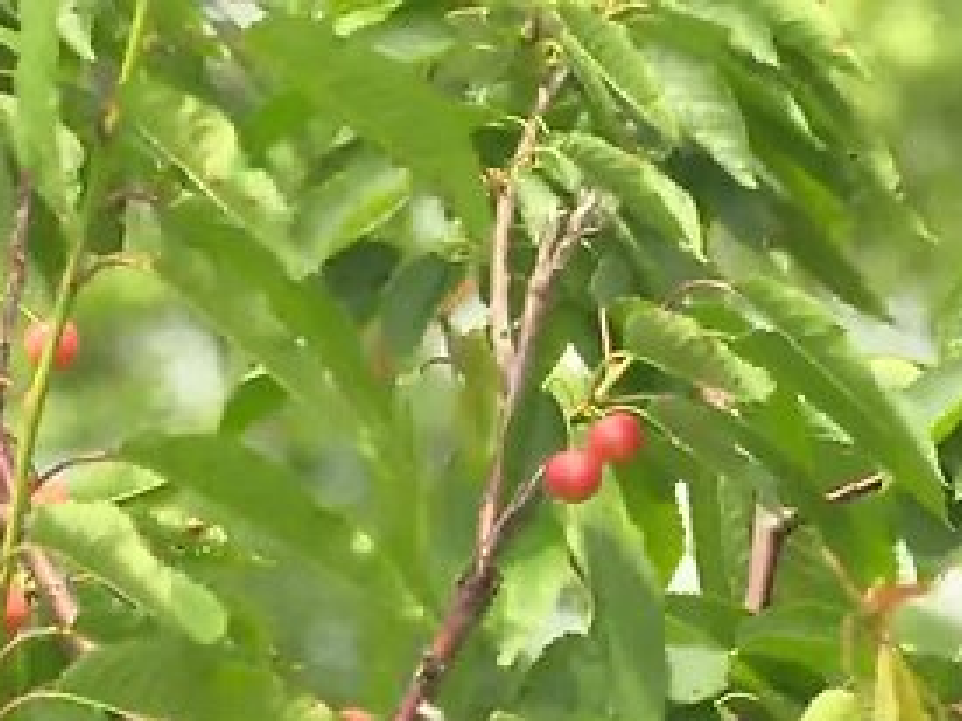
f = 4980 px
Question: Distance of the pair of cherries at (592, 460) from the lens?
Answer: 1.76 m

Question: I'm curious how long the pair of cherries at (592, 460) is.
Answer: 0.04 m

